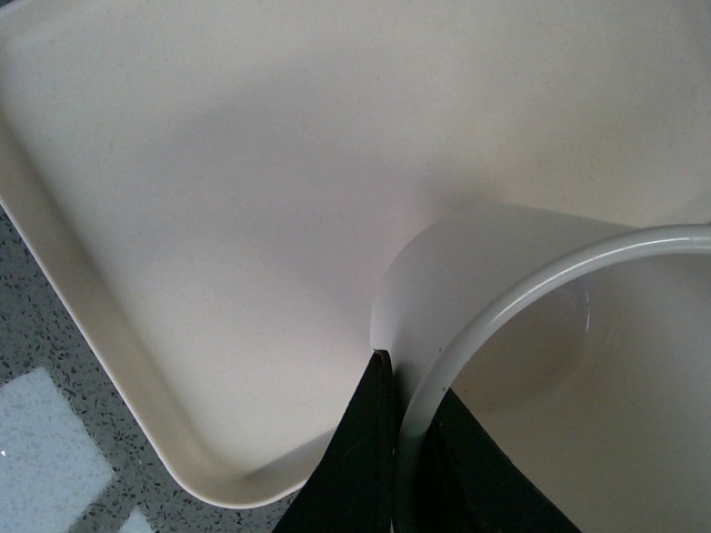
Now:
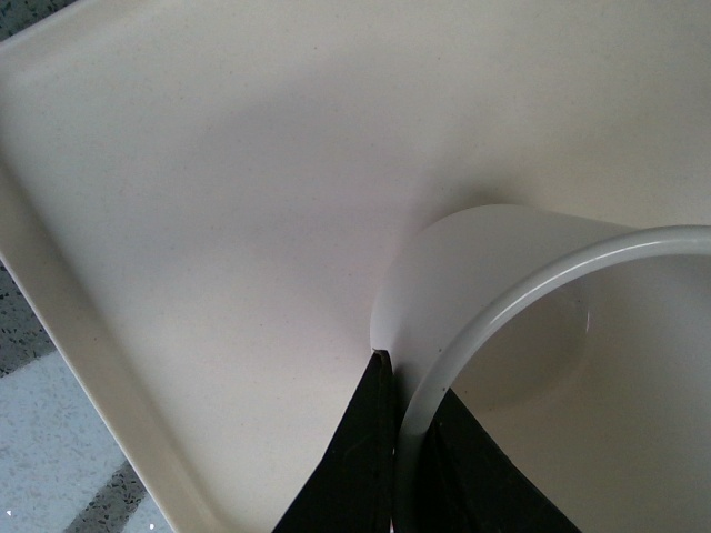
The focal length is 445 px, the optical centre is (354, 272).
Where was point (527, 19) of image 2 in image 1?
out of view
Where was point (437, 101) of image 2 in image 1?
[393, 61]
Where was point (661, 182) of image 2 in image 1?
[591, 131]
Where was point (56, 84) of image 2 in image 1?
[51, 47]
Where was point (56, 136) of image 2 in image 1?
[51, 93]
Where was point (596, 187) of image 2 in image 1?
[535, 135]
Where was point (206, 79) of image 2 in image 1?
[188, 43]
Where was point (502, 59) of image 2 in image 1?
[449, 25]
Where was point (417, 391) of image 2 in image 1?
on the gripper
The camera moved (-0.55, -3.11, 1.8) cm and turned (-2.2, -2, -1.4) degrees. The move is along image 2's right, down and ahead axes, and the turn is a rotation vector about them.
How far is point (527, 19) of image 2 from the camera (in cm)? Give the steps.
Match in image 1: out of view, so can't triangulate
Depth: about 15.7 cm
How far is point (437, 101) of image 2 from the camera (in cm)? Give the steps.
Match in image 1: (393, 61)
Lens distortion: small
Without the rotation = (393, 61) rotated by (2.2, 2, 1.4) degrees = (415, 40)
Shift in y = 40 - 101 = -61 px
Pixels from centre = 40 - 272 = -232 px
Depth = (focal length * move down - pixels from centre * move ahead) / shift = (445 * (-3.11) - (-232) * 1.8) / (-61) = (-1383.95 - (-417.6)) / (-61) = -966.35 / (-61) = 15.8 cm
